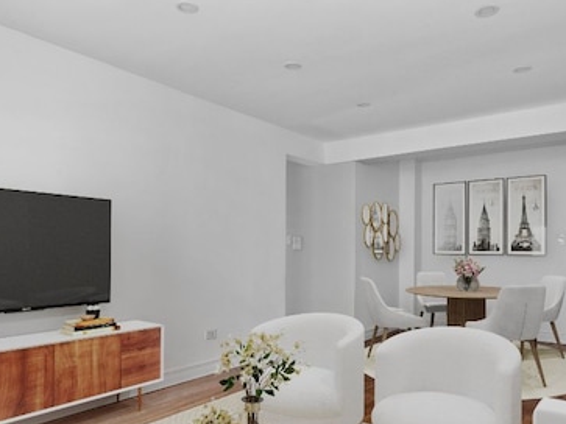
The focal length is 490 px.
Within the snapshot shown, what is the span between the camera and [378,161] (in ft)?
21.7

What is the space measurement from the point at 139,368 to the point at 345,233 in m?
3.53

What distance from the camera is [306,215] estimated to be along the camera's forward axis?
6.81 metres

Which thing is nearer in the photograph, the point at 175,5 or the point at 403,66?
the point at 175,5

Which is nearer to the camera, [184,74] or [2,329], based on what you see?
[2,329]

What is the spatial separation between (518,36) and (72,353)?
3741mm

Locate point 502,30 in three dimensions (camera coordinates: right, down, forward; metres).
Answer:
(1.49, -1.22, 3.41)

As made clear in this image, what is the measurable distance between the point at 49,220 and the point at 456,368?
2.85 metres

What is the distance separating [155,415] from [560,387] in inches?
134

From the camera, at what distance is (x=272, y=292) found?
5460 mm

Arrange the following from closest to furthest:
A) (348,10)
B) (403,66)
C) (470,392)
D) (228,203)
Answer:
1. (470,392)
2. (348,10)
3. (403,66)
4. (228,203)

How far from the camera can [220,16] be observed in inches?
127

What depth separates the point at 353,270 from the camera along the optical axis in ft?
20.5

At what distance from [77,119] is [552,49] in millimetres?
3588

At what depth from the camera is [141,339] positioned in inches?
141

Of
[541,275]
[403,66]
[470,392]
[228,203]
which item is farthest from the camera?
[541,275]

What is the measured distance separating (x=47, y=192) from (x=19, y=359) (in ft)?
4.01

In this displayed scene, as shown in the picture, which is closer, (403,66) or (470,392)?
(470,392)

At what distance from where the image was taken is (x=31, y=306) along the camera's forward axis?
10.8ft

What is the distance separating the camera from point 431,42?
3602 mm

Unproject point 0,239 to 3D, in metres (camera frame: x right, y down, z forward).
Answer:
(-1.84, 0.18, 3.15)

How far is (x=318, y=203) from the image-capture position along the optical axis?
6.70 metres

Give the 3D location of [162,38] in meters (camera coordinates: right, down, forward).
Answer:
(-0.85, -1.22, 3.53)
